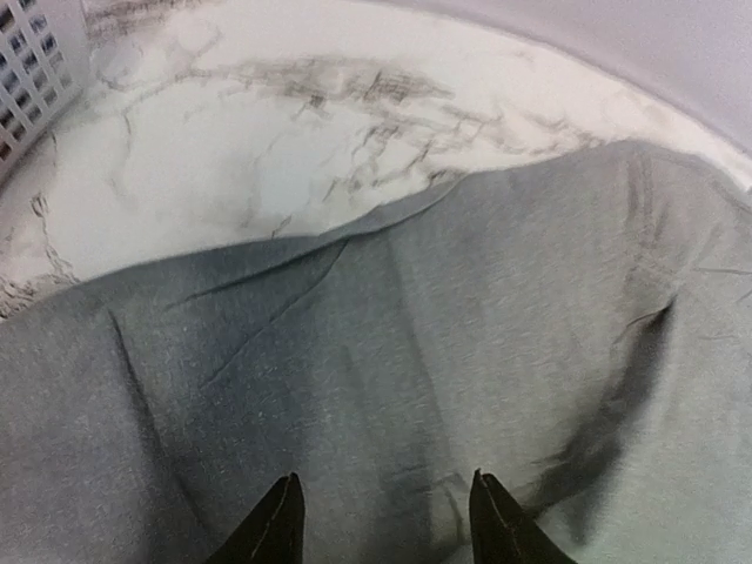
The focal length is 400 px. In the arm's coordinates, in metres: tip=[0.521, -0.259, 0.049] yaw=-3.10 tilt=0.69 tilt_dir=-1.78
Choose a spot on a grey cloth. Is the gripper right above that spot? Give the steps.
Grey cloth: at (536, 323)
Where the gripper would land: (365, 465)
Offset right in the image ≈ 0.072 m
Offset up in the image ≈ 0.051 m
Image right, in the arm's axes = (cos(yaw), sin(yaw)) = (cos(-3.10), sin(-3.10)) = (-0.999, -0.042)
Image up, in the arm's axes = (-sin(yaw), cos(yaw)) = (0.042, -0.999)
Move = offset right · image right + offset up · image up = 0.072 · (-0.999, -0.042) + 0.051 · (0.042, -0.999) = (-0.070, -0.054) m
New position = tip + move = (0.521, -0.259) + (-0.070, -0.054) = (0.451, -0.313) m
Length of the move = √((-0.070)² + (-0.054)²) = 0.088 m
Lined up (within 0.02 m)? 0.088 ≥ 0.02, so no
